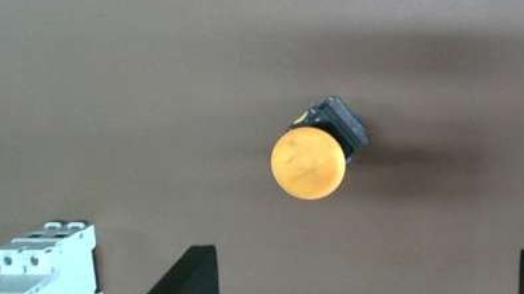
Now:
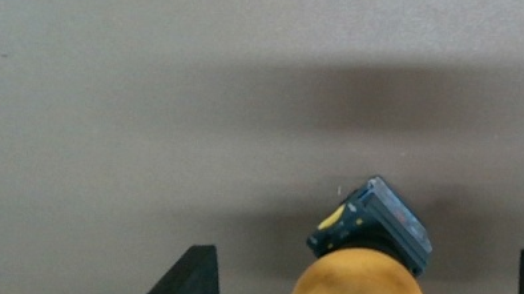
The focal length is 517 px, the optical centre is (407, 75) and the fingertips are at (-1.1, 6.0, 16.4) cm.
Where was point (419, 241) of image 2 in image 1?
[358, 136]
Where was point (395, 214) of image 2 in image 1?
[343, 119]
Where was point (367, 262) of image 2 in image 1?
[313, 134]
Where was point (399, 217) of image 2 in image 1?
[346, 121]
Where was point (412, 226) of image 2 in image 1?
[356, 128]
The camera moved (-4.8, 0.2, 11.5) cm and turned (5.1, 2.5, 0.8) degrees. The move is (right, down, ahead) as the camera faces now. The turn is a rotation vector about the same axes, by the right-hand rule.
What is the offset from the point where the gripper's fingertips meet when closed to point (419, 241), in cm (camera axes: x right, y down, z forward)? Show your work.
Match in image 1: (358, 136)
Lens distortion: small
With the camera's turn undone = (358, 136) rotated by (-5.1, -2.5, -0.8) degrees = (335, 185)
Disparity in x = 335 - 419 = -84 px
Pixels from centre = 335 - 407 = -72 px
Depth = (focal length * move right - pixels from centre * move ahead) / disparity = (517 * (-4.8) - (-72) * 11.5) / (-84) = (-2481.6 - (-828)) / (-84) = -1653.6 / (-84) = 19.7 cm
Right of the camera = (x - centre x) * depth / focal length = (419 - 407) * 19.7 / 517 = 0.5 cm
Down from the camera = (y - centre y) * depth / focal length = (241 - 75) * 19.7 / 517 = 6.3 cm
Offset = (right, down, depth) - fingertips = (0.5, 6.3, 19.7) - (-1.1, 6.0, 16.4) = (1.6, 0.3, 3.3) cm
Between the fingers? no
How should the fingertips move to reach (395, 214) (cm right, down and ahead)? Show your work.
Match in image 1: (343, 119)
Lens distortion: small
With the camera's turn undone = (343, 119) rotated by (-5.1, -2.5, -0.8) degrees = (320, 167)
Disparity in x = 320 - 395 = -75 px
Pixels from centre = 320 - 407 = -87 px
Depth = (focal length * move right - pixels from centre * move ahead) / disparity = (517 * (-4.8) - (-87) * 11.5) / (-75) = (-2481.6 - (-1000.5)) / (-75) = -1481.1 / (-75) = 19.7 cm
Right of the camera = (x - centre x) * depth / focal length = (395 - 407) * 19.7 / 517 = -0.5 cm
Down from the camera = (y - centre y) * depth / focal length = (214 - 75) * 19.7 / 517 = 5.3 cm
Offset = (right, down, depth) - fingertips = (-0.5, 5.3, 19.7) - (-1.1, 6.0, 16.4) = (0.6, -0.7, 3.3) cm
Between the fingers? no
